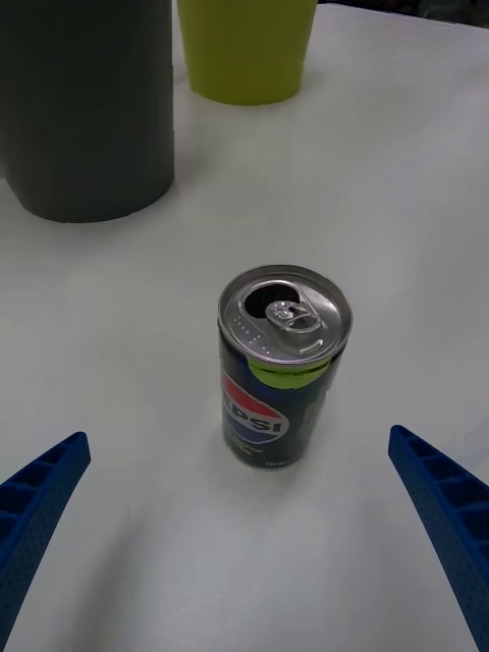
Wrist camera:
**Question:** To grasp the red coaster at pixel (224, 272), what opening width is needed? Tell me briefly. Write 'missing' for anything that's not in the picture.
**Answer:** missing

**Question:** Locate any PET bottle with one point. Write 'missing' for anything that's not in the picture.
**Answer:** missing

